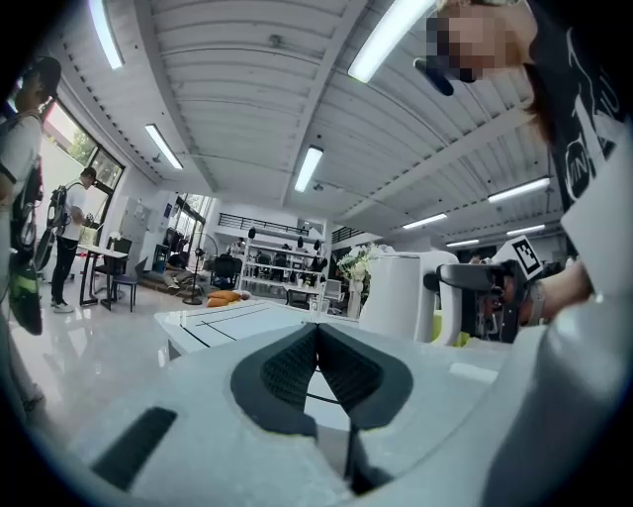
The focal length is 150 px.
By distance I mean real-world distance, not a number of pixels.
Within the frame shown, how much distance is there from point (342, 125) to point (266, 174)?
193.8cm

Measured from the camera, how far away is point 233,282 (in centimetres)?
334.0

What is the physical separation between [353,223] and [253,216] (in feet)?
11.33

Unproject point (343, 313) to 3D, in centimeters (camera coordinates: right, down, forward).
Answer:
(74.4, 179.8, 393.3)

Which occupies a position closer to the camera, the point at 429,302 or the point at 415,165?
the point at 429,302

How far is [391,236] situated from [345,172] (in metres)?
3.17

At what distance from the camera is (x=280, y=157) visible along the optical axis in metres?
2.43

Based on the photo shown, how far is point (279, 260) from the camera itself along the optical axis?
362.5 cm

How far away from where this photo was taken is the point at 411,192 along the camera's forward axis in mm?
2845

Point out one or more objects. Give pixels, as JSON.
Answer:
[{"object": "kettle", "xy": [402, 296]}]

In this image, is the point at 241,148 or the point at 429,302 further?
the point at 241,148

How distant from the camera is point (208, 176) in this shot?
9.586 feet

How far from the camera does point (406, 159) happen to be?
6.642 feet

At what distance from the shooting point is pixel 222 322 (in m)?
0.43

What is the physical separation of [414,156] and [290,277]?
371.0 centimetres

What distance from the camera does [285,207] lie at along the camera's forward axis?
4.18 metres

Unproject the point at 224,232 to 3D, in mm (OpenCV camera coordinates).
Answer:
(-3148, -570, 4563)

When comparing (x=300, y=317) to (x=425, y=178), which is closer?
(x=300, y=317)
